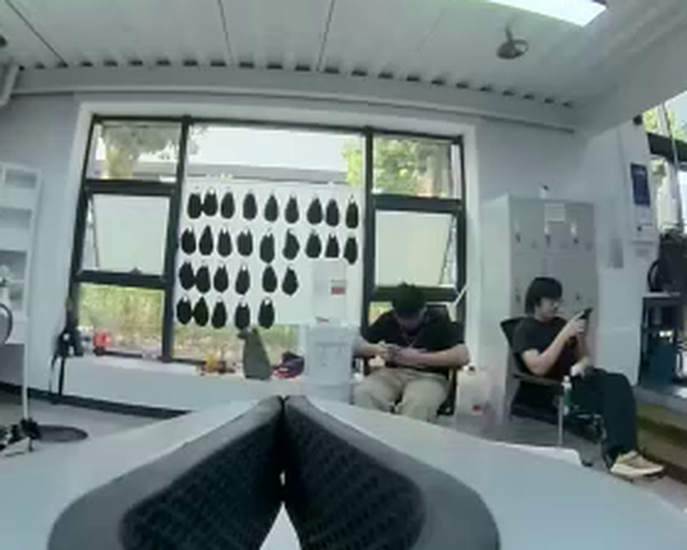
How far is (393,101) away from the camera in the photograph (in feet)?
9.601

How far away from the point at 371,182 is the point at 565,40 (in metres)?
1.950

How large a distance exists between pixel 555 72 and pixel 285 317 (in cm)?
309.8

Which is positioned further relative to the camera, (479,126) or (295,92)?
(479,126)

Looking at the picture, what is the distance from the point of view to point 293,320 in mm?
3190

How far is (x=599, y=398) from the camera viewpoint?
74.68 inches

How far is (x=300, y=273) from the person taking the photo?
125.75 inches

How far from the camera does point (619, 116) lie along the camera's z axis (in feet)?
9.262

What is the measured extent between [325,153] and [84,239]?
2.352 m

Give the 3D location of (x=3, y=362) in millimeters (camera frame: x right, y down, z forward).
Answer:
(-2724, 826, 2299)

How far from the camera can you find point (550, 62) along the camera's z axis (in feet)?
8.255

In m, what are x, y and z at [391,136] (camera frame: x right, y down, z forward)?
(0.478, -1.306, 3.379)

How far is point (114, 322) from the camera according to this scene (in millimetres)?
2894

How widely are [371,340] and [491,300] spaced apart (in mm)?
1130

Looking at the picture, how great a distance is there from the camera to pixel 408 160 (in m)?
3.428

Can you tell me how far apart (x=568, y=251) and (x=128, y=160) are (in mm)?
3860

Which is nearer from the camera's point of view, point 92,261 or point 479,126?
point 92,261

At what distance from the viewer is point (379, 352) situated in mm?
2281

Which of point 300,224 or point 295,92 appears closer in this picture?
point 295,92

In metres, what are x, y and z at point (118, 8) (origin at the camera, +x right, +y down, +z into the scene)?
(-1.449, -1.737, 1.772)

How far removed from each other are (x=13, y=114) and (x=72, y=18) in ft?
4.455
